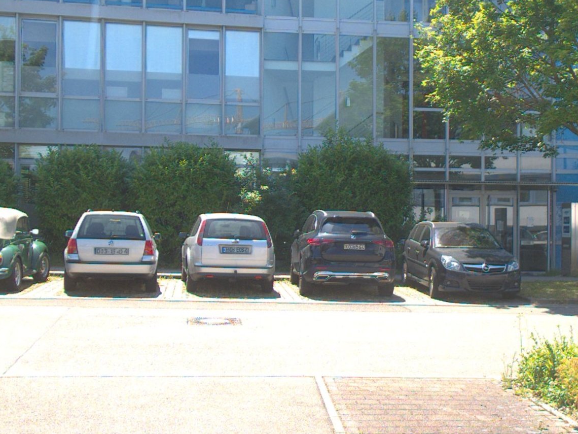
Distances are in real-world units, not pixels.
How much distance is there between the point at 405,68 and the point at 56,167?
13.6m

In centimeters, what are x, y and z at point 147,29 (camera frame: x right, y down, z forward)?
(-432, -546, 2544)

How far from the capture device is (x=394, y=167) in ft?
73.1

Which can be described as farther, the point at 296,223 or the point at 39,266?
the point at 296,223

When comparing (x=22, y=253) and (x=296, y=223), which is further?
(x=296, y=223)

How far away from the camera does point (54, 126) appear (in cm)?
2500

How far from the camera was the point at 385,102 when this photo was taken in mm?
27793

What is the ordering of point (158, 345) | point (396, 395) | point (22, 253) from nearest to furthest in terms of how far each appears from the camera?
1. point (396, 395)
2. point (158, 345)
3. point (22, 253)

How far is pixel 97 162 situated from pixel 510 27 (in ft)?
36.8

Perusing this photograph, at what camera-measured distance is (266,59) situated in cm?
2608

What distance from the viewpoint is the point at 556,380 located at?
7277 mm

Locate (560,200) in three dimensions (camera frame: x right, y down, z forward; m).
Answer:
(8.98, -0.51, 26.51)

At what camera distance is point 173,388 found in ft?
24.0

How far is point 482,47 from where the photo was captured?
17.3m

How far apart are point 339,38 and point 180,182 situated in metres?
7.94

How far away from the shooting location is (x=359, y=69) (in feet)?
91.0

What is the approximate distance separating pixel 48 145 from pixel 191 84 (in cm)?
457

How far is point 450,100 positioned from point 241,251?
7321mm

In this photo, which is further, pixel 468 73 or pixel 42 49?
pixel 42 49

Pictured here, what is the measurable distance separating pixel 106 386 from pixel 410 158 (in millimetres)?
19930

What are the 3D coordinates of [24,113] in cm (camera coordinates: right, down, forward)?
(-777, -290, 2484)

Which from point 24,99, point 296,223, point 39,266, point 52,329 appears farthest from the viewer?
point 24,99

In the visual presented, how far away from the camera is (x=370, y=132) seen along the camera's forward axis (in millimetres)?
27659
